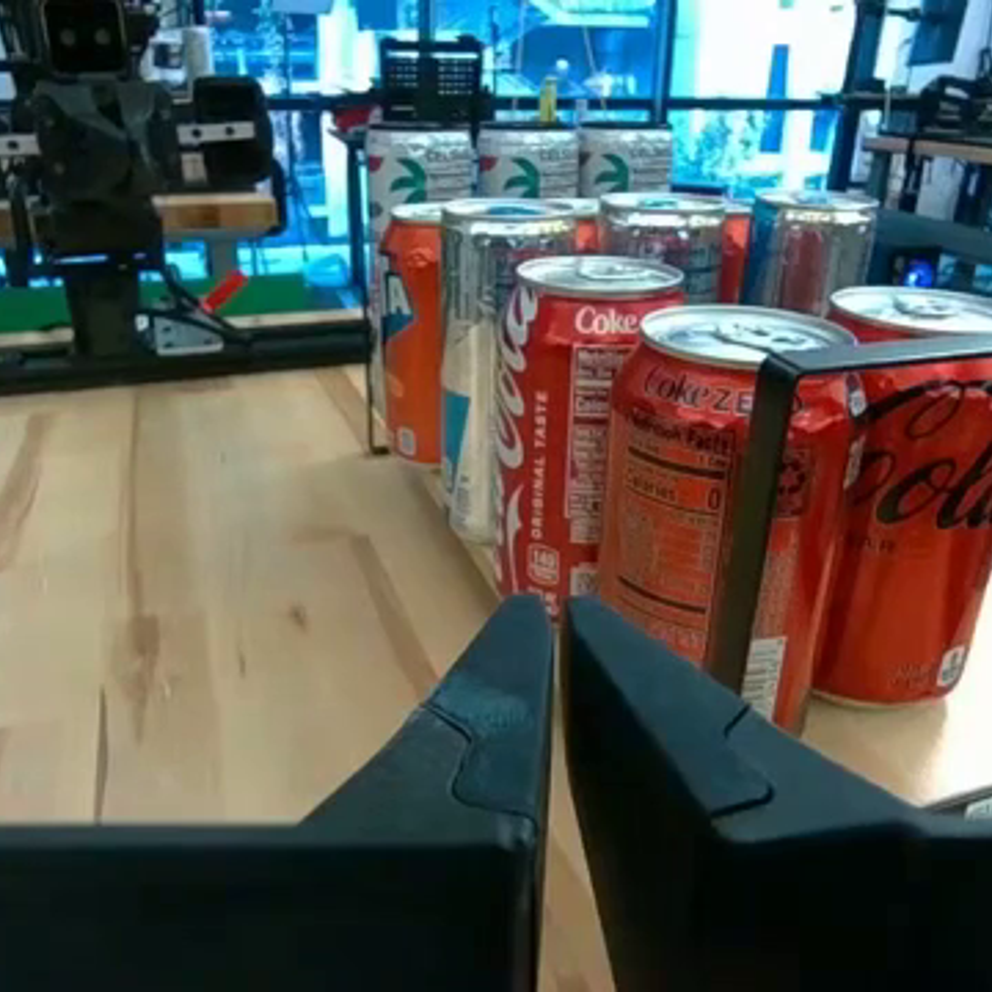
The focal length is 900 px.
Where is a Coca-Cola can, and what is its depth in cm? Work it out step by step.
Position in the image: (659, 224)
Edge pixels: (601, 241), (719, 251)
Size in the image = sqrt((719 - 601)^2 + (251 - 241)^2) = 118 px
Real size: about 4.7 cm
Distance = focal length * real size / size in the image = 900 * 4.7 / 118 = 35.8 cm
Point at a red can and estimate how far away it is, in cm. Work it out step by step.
Position in the image: (409, 265)
Edge pixels: (410, 205), (410, 458)
Size in the image = 458 - 205 = 253 px
Real size: about 11.9 cm
Distance = focal length * real size / size in the image = 900 * 11.9 / 253 = 42.3 cm
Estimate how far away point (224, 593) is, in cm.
40.0
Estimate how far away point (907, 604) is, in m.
0.279
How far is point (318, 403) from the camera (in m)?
0.609
